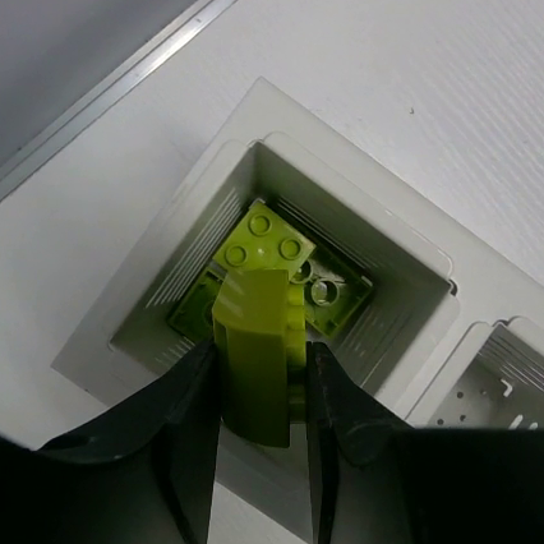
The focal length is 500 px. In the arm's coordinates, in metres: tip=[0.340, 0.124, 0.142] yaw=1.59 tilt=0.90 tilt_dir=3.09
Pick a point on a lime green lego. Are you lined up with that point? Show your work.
Lime green lego: pixel (257, 355)
Going straight down, the gripper lands at: (264, 351)
Error right in the image ≈ -0.003 m
Error up in the image ≈ 0.001 m
Image right, in the arm's axes = (cos(yaw), sin(yaw)) = (cos(1.59), sin(1.59)) = (-0.019, 1.000)
Image up, in the arm's axes = (-sin(yaw), cos(yaw)) = (-1.000, -0.019)
Move = error right * image right + error up * image up = -0.003 * (-0.019, 1.000) + 0.001 * (-1.000, -0.019) = (-0.001, -0.003) m
New position = tip + move = (0.340, 0.124) + (-0.001, -0.003) = (0.339, 0.121) m
Distance to move = sqrt((-0.001)^2 + (-0.003)^2) = 0.003 m
Lined up (within 0.02 m)? 0.003 < 0.02, so yes
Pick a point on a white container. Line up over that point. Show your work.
White container: pixel (420, 252)
Going straight down, the gripper lands at: (264, 351)
Error right in the image ≈ 0.047 m
Error up in the image ≈ 0.029 m
Image right, in the arm's axes = (cos(yaw), sin(yaw)) = (cos(1.59), sin(1.59)) = (-0.019, 1.000)
Image up, in the arm's axes = (-sin(yaw), cos(yaw)) = (-1.000, -0.019)
Move = error right * image right + error up * image up = 0.047 * (-0.019, 1.000) + 0.029 * (-1.000, -0.019) = (-0.030, 0.046) m
New position = tip + move = (0.340, 0.124) + (-0.030, 0.046) = (0.310, 0.170) m
Distance to move = sqrt((-0.030)^2 + 0.046^2) = 0.055 m
Lined up to begin with (within 0.02 m)? 0.055 >= 0.02, so no
